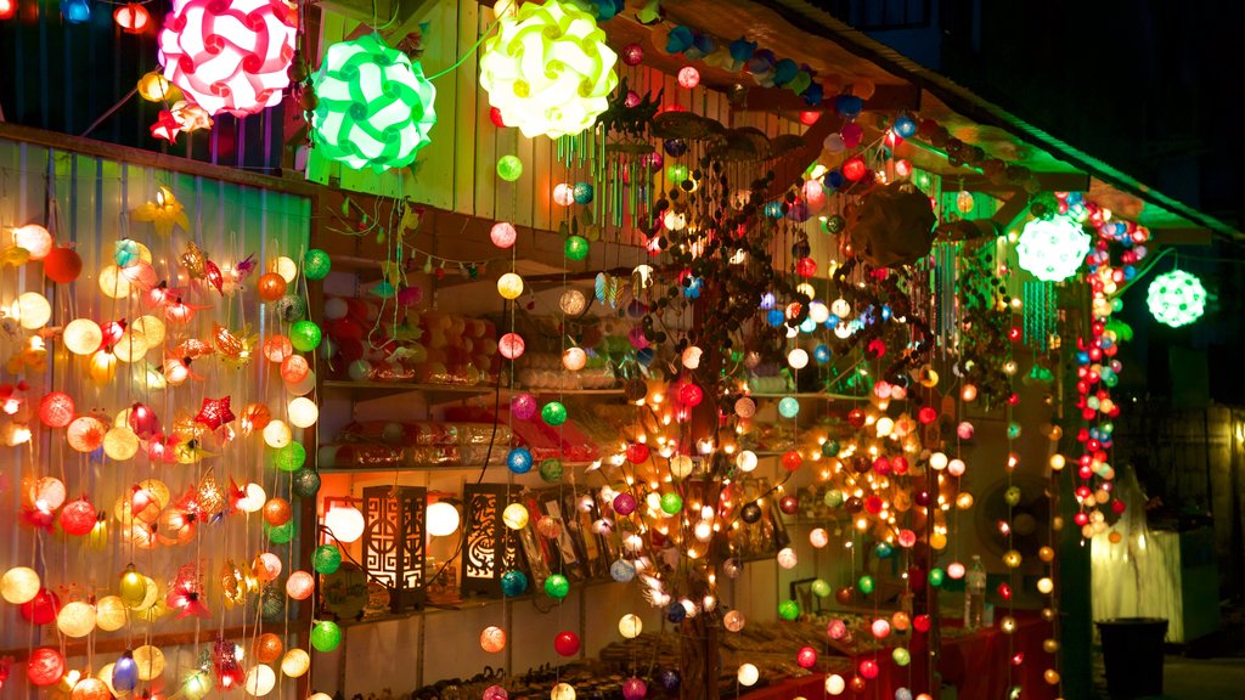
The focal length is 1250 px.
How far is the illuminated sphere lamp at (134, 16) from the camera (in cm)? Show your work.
Edges: (113, 17), (151, 17)
True size ≈ 9.5 cm
Size in the image = 151 - 113 = 38 px
Distance from the camera = focal length × true size / size in the image = 1250 × 9.5 / 38 = 312.5 cm
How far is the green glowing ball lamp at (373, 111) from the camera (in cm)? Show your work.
Edges: (376, 33), (376, 172)
True size ≈ 32.7 cm
Size in the image = 172 - 33 = 139 px
Distance from the camera = focal length × true size / size in the image = 1250 × 32.7 / 139 = 294.1 cm
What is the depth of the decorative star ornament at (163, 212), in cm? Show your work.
Edges: (156, 192), (187, 231)
True size ≈ 13.2 cm
Size in the image = √((187 - 156)² + (231 - 192)²) = 50 px
Distance from the camera = focal length × true size / size in the image = 1250 × 13.2 / 50 = 330.0 cm
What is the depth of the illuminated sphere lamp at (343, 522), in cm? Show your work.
Edges: (343, 504), (343, 543)
True size ≈ 13.5 cm
Size in the image = 543 - 504 = 39 px
Distance from the camera = focal length × true size / size in the image = 1250 × 13.5 / 39 = 432.7 cm
